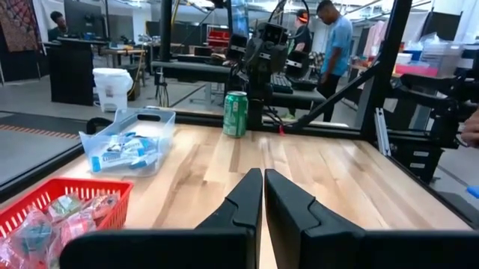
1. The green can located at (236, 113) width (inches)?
approx. 2.4 inches
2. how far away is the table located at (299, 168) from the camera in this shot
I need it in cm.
approx. 50.3 centimeters
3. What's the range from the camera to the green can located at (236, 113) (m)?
approx. 0.644 meters
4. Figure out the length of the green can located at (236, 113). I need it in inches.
approx. 4.7 inches
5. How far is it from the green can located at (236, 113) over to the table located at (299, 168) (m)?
approx. 0.234 meters
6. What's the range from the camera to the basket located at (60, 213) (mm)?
approx. 271 millimeters
